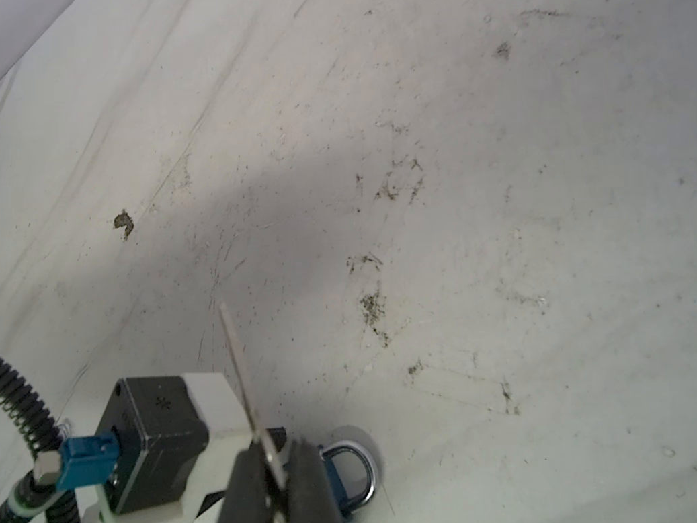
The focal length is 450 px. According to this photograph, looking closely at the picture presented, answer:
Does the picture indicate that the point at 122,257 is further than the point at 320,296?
Yes

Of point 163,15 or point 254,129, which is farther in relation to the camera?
point 163,15

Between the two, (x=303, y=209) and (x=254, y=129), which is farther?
(x=254, y=129)

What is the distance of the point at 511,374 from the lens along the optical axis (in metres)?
0.227

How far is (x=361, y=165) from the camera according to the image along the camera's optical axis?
0.877 feet

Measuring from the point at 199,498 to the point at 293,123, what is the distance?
8.33 inches

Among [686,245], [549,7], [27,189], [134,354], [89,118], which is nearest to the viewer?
[686,245]

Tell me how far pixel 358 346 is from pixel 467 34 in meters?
0.167

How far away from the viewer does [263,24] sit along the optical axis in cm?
30.9

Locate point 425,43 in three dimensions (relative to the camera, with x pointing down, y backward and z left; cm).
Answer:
(-11.4, -25.1, -4.1)

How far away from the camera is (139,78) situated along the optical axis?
15.03 inches

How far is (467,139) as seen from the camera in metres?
0.239

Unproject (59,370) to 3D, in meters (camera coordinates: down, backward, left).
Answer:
(0.103, -0.425, 0.290)

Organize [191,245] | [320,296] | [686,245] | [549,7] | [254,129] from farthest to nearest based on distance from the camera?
[191,245]
[254,129]
[320,296]
[549,7]
[686,245]

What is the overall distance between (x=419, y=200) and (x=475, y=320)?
6.3cm

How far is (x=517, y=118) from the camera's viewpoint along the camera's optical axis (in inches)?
8.97

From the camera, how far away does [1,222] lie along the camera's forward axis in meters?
0.520

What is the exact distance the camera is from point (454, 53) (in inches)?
9.57

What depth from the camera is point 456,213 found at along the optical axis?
241mm

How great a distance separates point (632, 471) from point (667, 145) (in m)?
0.121

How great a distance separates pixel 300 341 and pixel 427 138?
0.135 meters

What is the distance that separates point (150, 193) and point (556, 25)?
30.8cm

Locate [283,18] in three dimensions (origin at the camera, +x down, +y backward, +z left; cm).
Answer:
(-16.1, -30.1, 4.6)
